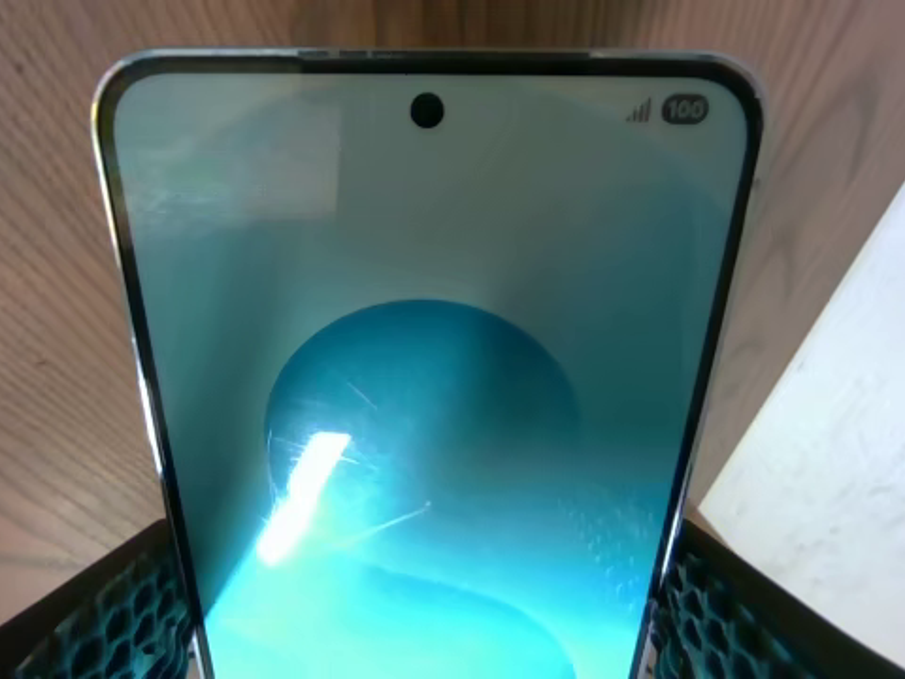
the phone at (427, 229) in-plane end effector correction: right by 0.3 centimeters / up by 5.3 centimeters
